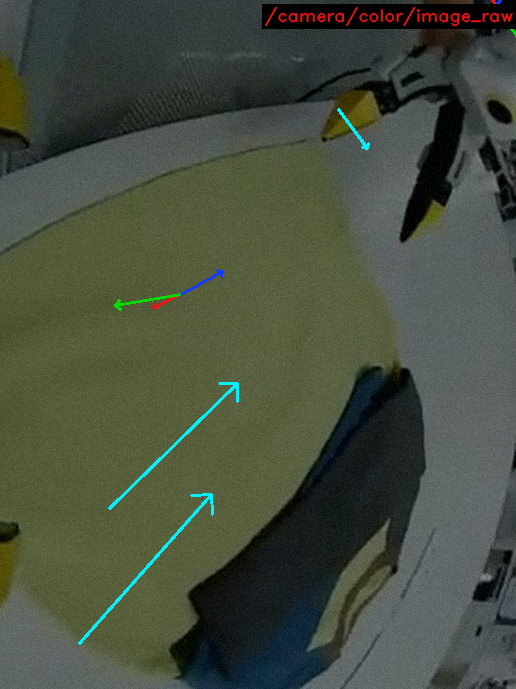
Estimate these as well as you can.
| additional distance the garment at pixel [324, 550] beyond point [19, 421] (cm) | 14 |
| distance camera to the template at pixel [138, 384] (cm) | 18 |
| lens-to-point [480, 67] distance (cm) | 19 |
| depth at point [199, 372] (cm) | 21 |
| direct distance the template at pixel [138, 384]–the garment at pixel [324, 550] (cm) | 21 |
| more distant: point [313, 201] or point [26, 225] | point [313, 201] |
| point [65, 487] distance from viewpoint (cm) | 15 |
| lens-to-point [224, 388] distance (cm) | 22 |
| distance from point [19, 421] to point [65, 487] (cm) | 4 |
